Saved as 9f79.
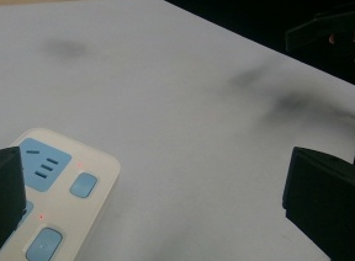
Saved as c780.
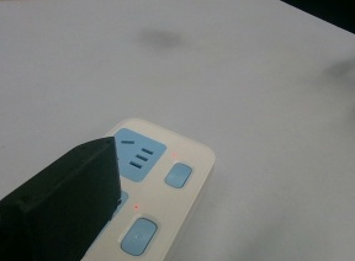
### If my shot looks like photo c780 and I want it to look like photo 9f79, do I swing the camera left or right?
right

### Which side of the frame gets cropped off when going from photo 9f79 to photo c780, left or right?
right

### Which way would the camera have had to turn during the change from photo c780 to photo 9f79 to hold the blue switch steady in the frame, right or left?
left

